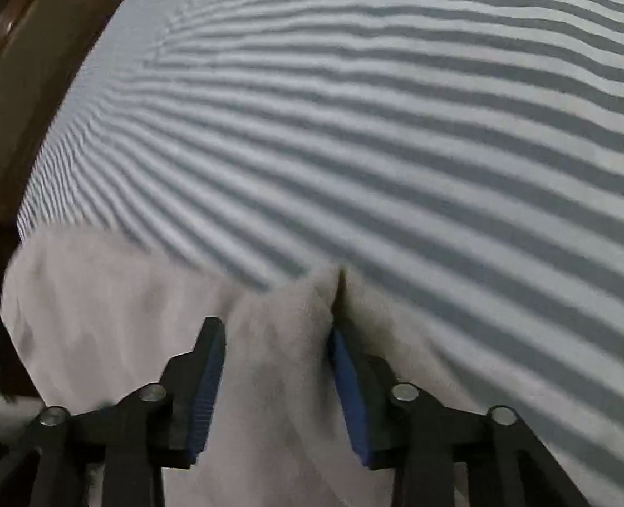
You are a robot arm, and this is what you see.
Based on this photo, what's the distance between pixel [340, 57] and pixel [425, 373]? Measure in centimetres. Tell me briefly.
Straight-line distance, pixel [340, 57] to pixel [425, 373]: 14.9 cm.
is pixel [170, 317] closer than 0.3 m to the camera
Yes
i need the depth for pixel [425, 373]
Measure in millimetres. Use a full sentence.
The depth of pixel [425, 373] is 98 mm.
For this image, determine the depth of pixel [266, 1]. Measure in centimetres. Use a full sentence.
Pixel [266, 1] sits 21.9 cm from the camera.
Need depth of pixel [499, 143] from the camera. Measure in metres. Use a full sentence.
The estimated depth of pixel [499, 143] from the camera is 0.104 m.
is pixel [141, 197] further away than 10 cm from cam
Yes
